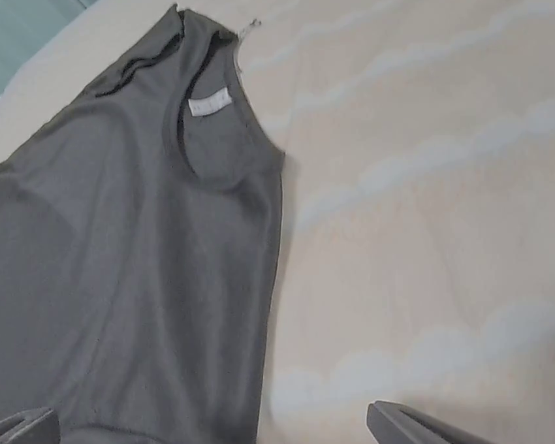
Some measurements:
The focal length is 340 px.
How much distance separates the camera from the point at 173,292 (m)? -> 0.166
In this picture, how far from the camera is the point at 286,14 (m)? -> 0.282
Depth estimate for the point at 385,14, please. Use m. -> 0.223
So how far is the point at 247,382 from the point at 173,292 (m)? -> 0.063
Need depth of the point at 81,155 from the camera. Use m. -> 0.300
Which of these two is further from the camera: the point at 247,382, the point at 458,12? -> point at 458,12
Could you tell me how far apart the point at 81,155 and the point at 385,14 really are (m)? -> 0.296
